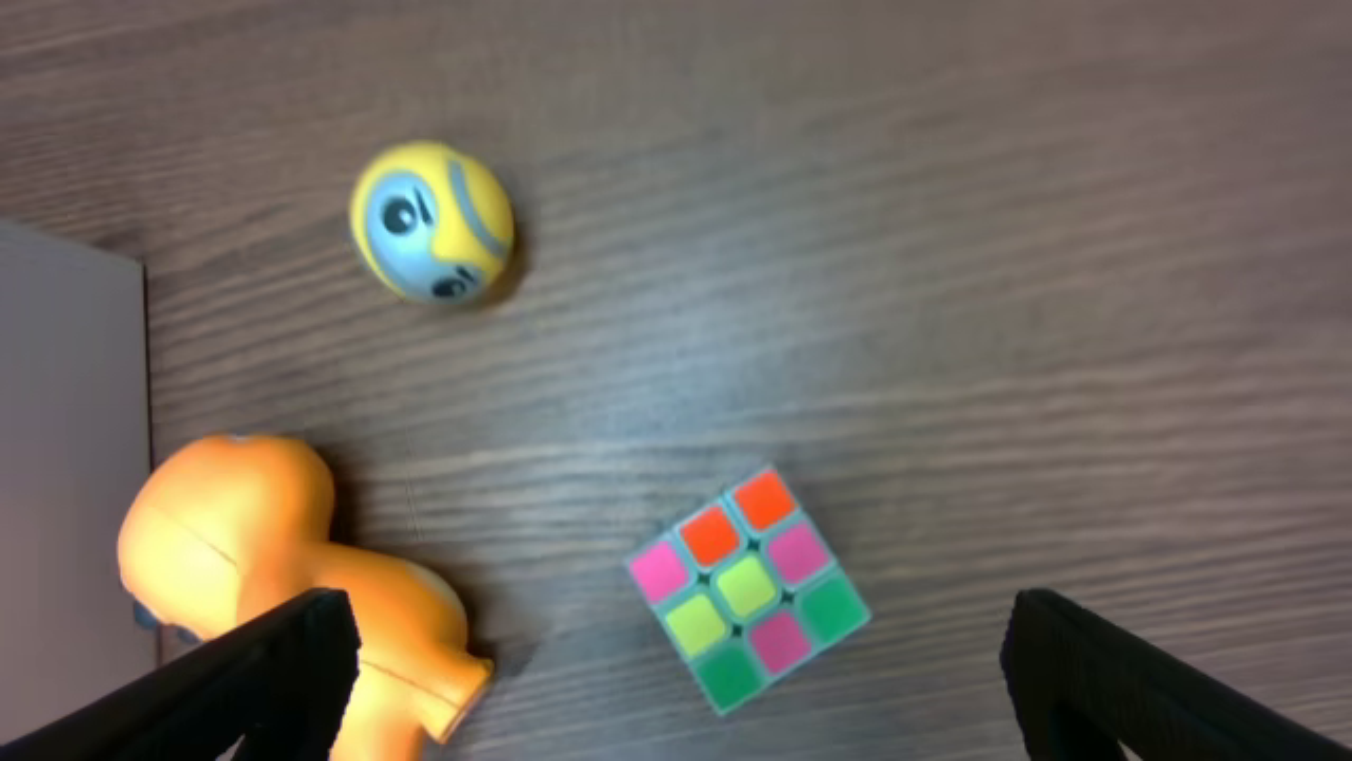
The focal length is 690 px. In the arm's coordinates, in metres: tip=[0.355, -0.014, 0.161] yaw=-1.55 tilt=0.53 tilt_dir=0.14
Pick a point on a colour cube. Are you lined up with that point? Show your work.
Colour cube: pixel (740, 578)
Going straight down, the gripper lands at: (696, 528)
Error right in the picture ≈ 0.014 m
Error up in the picture ≈ -0.015 m
Picture right, in the arm's axes = (cos(yaw), sin(yaw)) = (cos(-1.55), sin(-1.55)) = (0.021, -1.000)
Picture up, in the arm's axes = (-sin(yaw), cos(yaw)) = (1.000, 0.021)
Move = error right × picture right + error up × picture up = 0.014 × (0.021, -1.000) + (-0.015) × (1.000, 0.021) = (-0.015, -0.014) m
Target = tip + move = (0.355, -0.014) + (-0.015, -0.014) = (0.340, -0.028) m
Distance to move = √((-0.015)² + (-0.014)²) = 0.021 m
Lined up (within 0.02 m)? 0.021 ≥ 0.02, so no
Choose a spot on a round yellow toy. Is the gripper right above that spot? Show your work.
Round yellow toy: pixel (429, 212)
Going straight down, the gripper lands at: (696, 528)
Error right in the picture ≈ -0.091 m
Error up in the picture ≈ 0.103 m
Picture right, in the arm's axes = (cos(yaw), sin(yaw)) = (cos(-1.55), sin(-1.55)) = (0.021, -1.000)
Picture up, in the arm's axes = (-sin(yaw), cos(yaw)) = (1.000, 0.021)
Move = error right × picture right + error up × picture up = -0.091 × (0.021, -1.000) + 0.103 × (1.000, 0.021) = (0.101, 0.093) m
Target = tip + move = (0.355, -0.014) + (0.101, 0.093) = (0.456, 0.079) m
Distance to move = √(0.101² + 0.093²) = 0.137 m
Lined up (within 0.02 m)? 0.137 ≥ 0.02, so no
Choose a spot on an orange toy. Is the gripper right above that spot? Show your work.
Orange toy: pixel (227, 548)
Going straight down, the gripper lands at: (696, 528)
Error right in the picture ≈ -0.151 m
Error up in the picture ≈ -0.009 m
Picture right, in the arm's axes = (cos(yaw), sin(yaw)) = (cos(-1.55), sin(-1.55)) = (0.021, -1.000)
Picture up, in the arm's axes = (-sin(yaw), cos(yaw)) = (1.000, 0.021)
Move = error right × picture right + error up × picture up = -0.151 × (0.021, -1.000) + (-0.009) × (1.000, 0.021) = (-0.012, 0.151) m
Target = tip + move = (0.355, -0.014) + (-0.012, 0.151) = (0.343, 0.137) m
Distance to move = √((-0.012)² + 0.151²) = 0.151 m
Lined up (within 0.02 m)? 0.151 ≥ 0.02, so no
